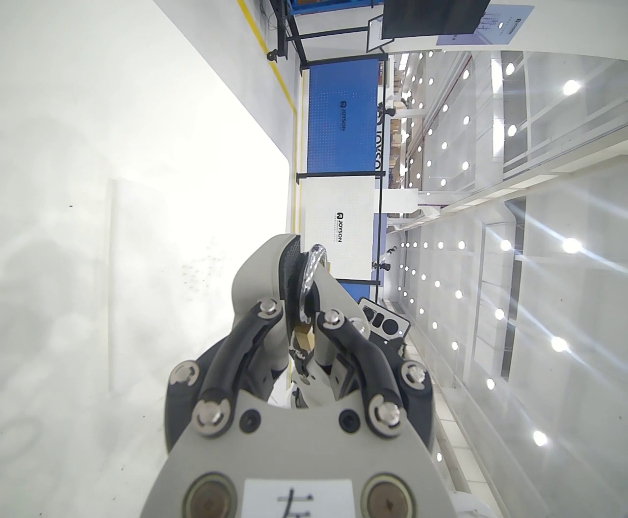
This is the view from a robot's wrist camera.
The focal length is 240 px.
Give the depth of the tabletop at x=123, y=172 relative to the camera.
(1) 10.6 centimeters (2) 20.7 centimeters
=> (2) 20.7 centimeters
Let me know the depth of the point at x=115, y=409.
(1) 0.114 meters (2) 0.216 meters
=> (2) 0.216 meters
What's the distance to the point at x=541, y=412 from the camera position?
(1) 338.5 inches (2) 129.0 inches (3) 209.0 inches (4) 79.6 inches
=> (2) 129.0 inches
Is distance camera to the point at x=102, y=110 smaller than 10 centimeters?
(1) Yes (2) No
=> (2) No
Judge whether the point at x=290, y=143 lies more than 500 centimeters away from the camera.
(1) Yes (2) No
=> (2) No
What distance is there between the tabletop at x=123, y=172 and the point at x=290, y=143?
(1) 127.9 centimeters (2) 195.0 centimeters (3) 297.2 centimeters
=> (3) 297.2 centimeters
